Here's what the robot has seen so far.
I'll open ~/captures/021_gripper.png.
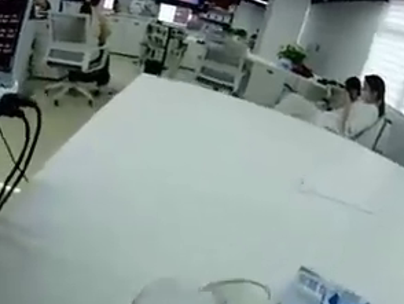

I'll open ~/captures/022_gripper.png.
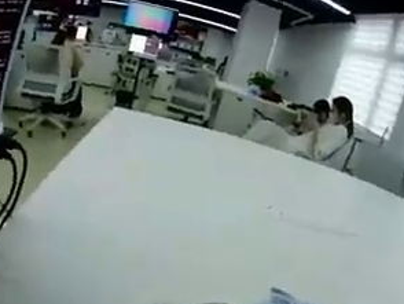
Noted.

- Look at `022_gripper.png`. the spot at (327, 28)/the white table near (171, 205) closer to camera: The white table near (171, 205)
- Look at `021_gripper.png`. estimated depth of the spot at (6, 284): 0.22 m
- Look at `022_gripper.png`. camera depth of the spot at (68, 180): 0.51 m
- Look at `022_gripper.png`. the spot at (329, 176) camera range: 1.11 m
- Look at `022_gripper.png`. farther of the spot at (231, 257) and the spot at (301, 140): The spot at (301, 140)
